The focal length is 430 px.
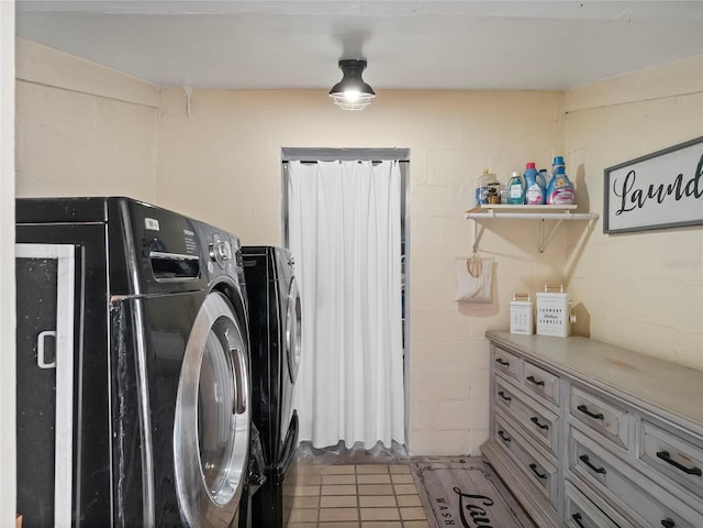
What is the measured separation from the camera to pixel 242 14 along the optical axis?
183 centimetres

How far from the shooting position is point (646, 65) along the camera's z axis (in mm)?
2150

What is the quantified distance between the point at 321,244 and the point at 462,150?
107 centimetres

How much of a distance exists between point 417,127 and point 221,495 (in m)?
2.29

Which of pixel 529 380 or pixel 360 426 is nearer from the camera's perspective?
pixel 529 380

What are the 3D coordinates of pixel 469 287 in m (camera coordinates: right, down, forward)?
(0.73, 0.15, 2.67)

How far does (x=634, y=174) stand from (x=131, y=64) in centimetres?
265

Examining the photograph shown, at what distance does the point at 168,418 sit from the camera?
0.77 m

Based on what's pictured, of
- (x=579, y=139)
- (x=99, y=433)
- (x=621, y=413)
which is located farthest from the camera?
(x=579, y=139)

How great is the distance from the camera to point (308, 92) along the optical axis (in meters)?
2.69

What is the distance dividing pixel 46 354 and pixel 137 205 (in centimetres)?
28

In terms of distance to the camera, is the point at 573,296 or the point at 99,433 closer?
the point at 99,433

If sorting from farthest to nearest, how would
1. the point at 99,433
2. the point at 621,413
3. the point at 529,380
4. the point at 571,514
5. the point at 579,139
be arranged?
the point at 579,139
the point at 529,380
the point at 571,514
the point at 621,413
the point at 99,433

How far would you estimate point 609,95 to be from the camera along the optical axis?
2395 mm

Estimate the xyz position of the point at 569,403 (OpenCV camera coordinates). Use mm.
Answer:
(908, 579, 1806)

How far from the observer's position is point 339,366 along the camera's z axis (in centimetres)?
276

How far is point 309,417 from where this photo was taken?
2771 mm

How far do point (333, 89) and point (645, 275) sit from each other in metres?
1.80

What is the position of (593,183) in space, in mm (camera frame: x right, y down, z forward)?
(1391, -464, 2490)

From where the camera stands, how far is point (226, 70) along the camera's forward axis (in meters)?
2.40

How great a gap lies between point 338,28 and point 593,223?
68.9 inches

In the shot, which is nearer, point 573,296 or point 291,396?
point 291,396

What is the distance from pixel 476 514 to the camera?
2.12 m
